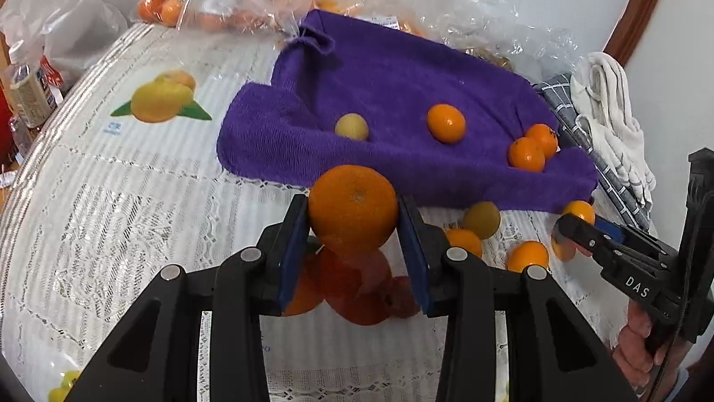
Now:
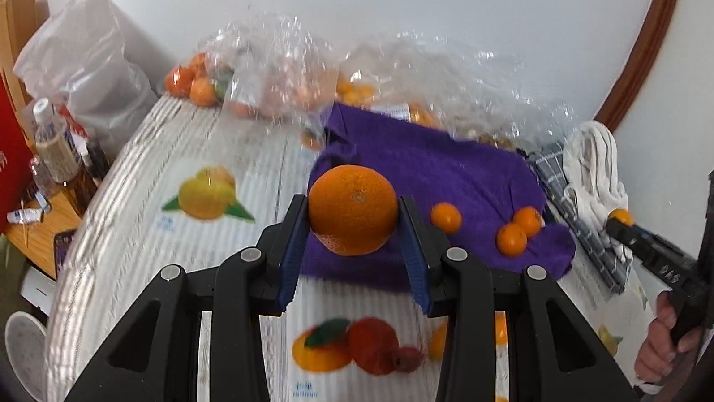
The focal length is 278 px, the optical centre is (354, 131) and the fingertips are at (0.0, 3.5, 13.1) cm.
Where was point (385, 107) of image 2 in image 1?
[371, 18]
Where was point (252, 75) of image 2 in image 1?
out of view
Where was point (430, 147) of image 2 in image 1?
[424, 60]
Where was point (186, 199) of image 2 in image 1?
[138, 104]
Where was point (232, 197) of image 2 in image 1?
[189, 99]
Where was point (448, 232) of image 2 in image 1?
[449, 137]
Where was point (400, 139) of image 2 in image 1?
[389, 48]
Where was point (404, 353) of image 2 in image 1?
[398, 285]
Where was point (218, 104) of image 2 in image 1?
[189, 21]
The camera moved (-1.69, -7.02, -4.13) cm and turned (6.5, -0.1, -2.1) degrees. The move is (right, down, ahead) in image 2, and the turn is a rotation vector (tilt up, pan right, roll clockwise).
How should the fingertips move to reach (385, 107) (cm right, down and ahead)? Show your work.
In image 1: (371, 18)
Lens distortion: too large to triangulate
Estimated depth: about 38.2 cm
Right of the camera = (x - centre x) * depth / focal length = (385 - 354) * 38.2 / 278 = 4.3 cm
Down from the camera = (y - centre y) * depth / focal length = (107 - 131) * 38.2 / 278 = -3.3 cm
Offset = (right, down, depth) - fingertips = (4.3, -3.3, 38.2) - (0.0, 3.5, 13.1) = (4.3, -6.8, 25.1) cm
Would closing now pinch that exact spot? no
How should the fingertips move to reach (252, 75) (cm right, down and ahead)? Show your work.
In image 1: out of view, so can't triangulate
Estimated depth: about 30.5 cm
Right of the camera: about -11.9 cm
Down from the camera: about -6.7 cm
Offset = (right, down, depth) - fingertips = (-11.9, -6.7, 30.5) - (0.0, 3.5, 13.1) = (-11.9, -10.2, 17.4) cm
Would closing now pinch that exact spot? no
